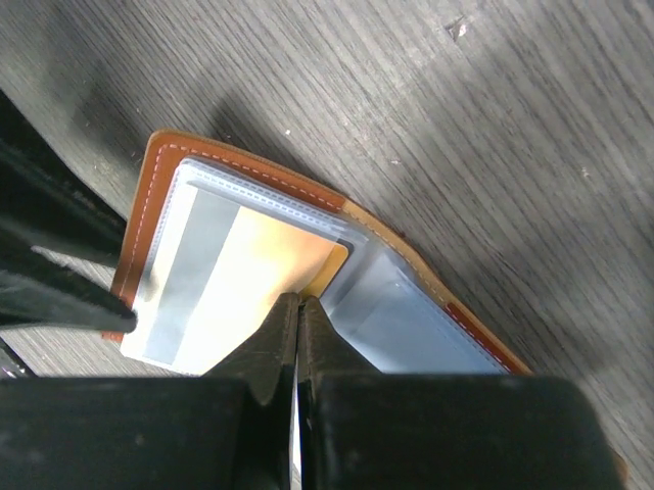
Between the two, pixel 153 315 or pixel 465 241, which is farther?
pixel 153 315

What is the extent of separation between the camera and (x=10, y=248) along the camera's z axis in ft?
0.353

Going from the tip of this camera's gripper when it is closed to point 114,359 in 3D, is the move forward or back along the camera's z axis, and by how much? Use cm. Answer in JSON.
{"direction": "forward", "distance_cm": 7.6}

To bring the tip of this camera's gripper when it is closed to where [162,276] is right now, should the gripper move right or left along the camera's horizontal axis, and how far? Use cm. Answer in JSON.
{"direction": "left", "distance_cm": 4.3}

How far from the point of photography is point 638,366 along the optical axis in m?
0.125

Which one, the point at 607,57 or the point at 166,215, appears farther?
the point at 166,215

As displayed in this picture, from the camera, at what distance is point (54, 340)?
239mm

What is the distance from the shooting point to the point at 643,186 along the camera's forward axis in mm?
104

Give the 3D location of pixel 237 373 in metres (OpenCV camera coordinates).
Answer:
(-0.017, 0.024, 0.080)

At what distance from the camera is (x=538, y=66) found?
0.101m

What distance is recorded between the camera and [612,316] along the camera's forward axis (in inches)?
4.76

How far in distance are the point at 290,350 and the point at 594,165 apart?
0.082 metres

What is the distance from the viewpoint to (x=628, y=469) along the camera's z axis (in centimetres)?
14.1

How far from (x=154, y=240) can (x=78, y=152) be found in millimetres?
64

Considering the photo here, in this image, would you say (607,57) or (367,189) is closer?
(607,57)

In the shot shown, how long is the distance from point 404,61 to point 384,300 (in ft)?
0.217

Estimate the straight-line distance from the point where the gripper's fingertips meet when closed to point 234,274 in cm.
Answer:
2.4

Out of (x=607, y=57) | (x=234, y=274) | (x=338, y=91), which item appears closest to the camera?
(x=607, y=57)

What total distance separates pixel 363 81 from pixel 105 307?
100mm

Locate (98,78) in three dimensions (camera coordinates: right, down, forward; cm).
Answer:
(-7.7, -5.7, 14.6)

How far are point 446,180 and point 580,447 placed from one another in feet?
0.312

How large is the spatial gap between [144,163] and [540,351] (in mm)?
126

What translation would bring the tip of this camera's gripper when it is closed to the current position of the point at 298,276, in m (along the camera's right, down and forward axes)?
(0.002, -0.010, -0.010)

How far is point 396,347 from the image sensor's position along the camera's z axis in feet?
0.450

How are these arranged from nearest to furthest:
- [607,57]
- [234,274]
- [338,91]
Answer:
1. [607,57]
2. [338,91]
3. [234,274]

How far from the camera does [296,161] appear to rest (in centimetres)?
13.4

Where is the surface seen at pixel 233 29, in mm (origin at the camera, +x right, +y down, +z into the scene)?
(-26, -60, 122)
